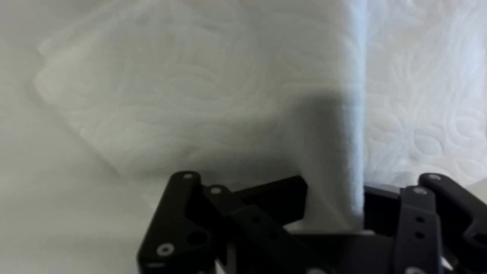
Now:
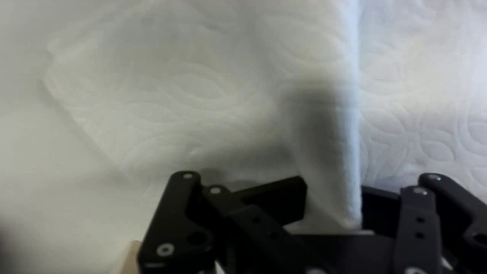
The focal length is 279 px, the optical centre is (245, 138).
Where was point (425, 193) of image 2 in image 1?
on the gripper
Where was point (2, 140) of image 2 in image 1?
out of view
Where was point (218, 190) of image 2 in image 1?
on the gripper
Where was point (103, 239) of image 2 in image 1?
out of view
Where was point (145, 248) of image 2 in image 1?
on the gripper
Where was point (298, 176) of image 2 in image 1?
moved
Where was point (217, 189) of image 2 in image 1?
on the gripper
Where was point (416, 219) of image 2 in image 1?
on the gripper
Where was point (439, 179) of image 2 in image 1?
on the gripper
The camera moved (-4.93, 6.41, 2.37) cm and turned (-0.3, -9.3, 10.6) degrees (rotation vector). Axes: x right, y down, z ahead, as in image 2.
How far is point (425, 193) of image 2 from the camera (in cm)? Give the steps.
In image 1: it moves with the camera, so can't triangulate
Depth by eye ~ 10.8 cm
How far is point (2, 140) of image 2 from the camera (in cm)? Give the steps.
In image 1: out of view, so can't triangulate
Depth by eye ~ 13.3 cm
